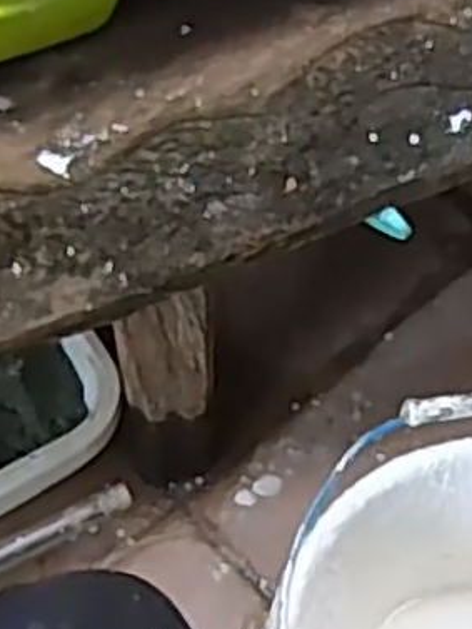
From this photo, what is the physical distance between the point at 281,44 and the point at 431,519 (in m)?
0.320

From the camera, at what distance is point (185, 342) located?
77.4 cm

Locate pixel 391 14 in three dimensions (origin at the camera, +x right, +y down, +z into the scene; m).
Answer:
(0.102, -0.198, 0.695)

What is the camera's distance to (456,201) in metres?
1.007

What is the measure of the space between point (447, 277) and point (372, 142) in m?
0.326

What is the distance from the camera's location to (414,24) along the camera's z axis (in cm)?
69.4

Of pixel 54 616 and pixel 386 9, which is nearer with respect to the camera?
pixel 54 616

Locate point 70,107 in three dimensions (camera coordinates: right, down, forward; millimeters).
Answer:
(-99, -125, 653)

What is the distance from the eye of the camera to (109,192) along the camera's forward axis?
63.7 centimetres

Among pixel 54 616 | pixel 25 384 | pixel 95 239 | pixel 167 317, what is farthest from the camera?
pixel 25 384

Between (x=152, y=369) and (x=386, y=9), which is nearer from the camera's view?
(x=386, y=9)

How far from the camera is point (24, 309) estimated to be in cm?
63.0

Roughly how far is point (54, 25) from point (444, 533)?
404 mm

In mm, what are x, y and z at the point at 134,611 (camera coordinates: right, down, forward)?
(-53, 157, 579)

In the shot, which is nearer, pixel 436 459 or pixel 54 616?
pixel 54 616

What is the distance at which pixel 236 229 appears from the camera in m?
0.662

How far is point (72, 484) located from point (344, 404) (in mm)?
233

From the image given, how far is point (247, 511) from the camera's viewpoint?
2.844 ft

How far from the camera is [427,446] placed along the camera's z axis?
0.661m

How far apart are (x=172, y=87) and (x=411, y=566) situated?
35.2 cm

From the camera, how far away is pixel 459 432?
0.661 m

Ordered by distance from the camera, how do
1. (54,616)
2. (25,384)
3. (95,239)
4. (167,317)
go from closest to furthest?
(54,616), (95,239), (167,317), (25,384)

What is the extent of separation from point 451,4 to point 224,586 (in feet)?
1.515
